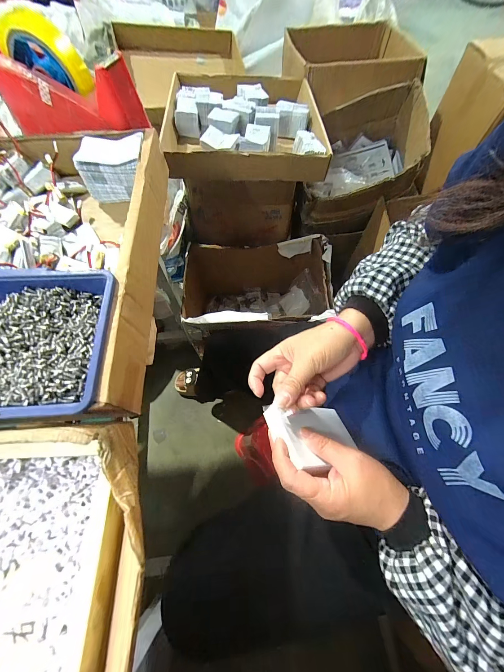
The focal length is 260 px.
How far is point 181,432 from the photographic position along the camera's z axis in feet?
2.97

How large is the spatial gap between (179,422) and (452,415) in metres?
0.88

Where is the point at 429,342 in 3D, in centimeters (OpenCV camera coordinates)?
(14.2, 0.6, 21.1)

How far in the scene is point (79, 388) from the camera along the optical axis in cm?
20.5

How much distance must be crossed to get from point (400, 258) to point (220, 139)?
497mm

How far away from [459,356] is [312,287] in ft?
2.27

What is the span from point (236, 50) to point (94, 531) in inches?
57.47

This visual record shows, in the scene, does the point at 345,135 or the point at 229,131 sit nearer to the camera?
the point at 229,131

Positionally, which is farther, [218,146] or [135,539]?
[218,146]

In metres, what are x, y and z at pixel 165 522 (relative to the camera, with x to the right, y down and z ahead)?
(-0.259, 0.557, 0.785)

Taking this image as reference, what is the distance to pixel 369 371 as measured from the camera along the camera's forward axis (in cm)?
33.1

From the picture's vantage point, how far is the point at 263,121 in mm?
587

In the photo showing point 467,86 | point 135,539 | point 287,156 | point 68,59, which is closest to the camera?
point 135,539

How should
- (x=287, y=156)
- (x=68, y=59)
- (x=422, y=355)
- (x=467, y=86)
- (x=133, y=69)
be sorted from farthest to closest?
1. (x=133, y=69)
2. (x=467, y=86)
3. (x=287, y=156)
4. (x=68, y=59)
5. (x=422, y=355)

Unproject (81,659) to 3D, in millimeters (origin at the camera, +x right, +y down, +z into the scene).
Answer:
(-101, 191, 156)

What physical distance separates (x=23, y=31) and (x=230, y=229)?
0.55m

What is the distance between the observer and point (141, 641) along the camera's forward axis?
35.6 centimetres

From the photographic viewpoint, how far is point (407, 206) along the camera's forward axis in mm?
701

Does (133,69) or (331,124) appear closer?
(331,124)

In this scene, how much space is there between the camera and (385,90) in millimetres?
686

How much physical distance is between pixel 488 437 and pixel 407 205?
72.3cm

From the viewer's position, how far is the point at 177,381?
3.173ft

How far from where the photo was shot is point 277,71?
3.404ft
